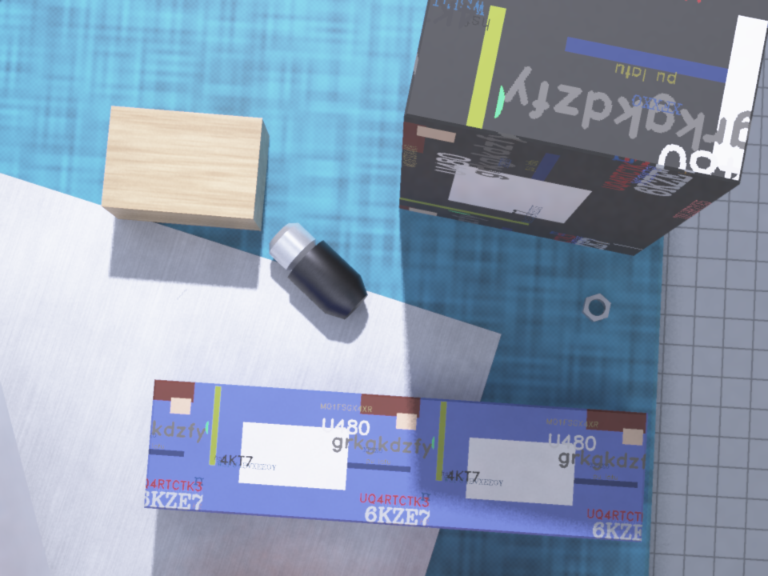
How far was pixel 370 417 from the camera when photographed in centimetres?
53.7

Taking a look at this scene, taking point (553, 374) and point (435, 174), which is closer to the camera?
point (435, 174)

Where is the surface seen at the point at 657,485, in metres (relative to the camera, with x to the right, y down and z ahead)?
(0.260, 0.187, 1.419)

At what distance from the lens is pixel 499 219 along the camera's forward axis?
1.831 feet

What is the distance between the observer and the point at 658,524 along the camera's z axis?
1416 millimetres

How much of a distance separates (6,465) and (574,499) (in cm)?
20.8

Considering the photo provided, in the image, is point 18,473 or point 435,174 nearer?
point 435,174

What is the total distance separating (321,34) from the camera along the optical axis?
59.0 centimetres

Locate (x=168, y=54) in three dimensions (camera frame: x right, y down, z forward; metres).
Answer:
(-0.085, -0.092, 0.589)

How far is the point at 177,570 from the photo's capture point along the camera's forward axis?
0.570 m

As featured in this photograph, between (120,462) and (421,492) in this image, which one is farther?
(120,462)

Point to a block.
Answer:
[186,168]

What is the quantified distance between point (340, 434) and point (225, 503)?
0.048m

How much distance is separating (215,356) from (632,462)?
164mm

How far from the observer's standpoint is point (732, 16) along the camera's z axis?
0.409 metres

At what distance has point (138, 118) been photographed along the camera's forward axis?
551 millimetres

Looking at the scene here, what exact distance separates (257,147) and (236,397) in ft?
0.302

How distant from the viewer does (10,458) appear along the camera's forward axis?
0.559 metres
